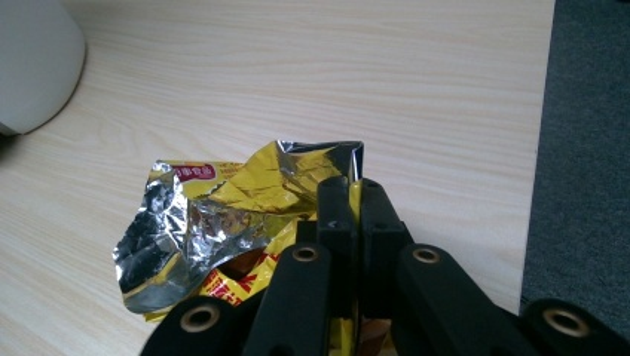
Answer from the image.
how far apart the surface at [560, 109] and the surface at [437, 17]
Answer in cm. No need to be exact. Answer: 114
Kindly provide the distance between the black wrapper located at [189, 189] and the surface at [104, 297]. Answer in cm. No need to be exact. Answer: no black wrapper in view
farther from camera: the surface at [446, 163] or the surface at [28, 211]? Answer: surface at [28, 211]
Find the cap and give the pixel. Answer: not in view
